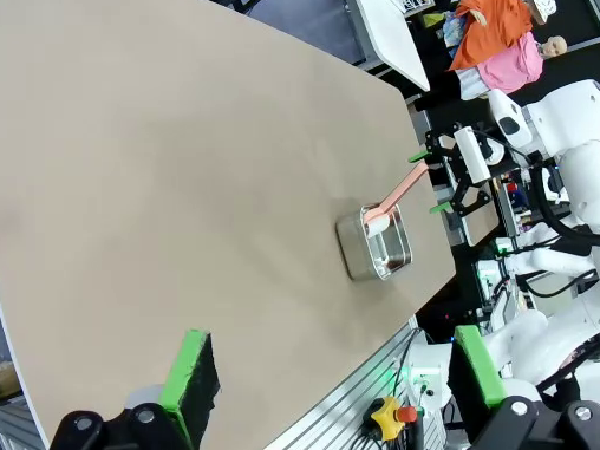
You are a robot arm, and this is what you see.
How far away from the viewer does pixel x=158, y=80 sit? It's about 46.1 cm away.
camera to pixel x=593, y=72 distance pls The camera is 335.1 cm from pixel x=593, y=72.
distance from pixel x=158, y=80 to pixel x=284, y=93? It comes to 26.8 cm.
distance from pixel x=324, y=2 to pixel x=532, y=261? They're about 246.4 cm apart.
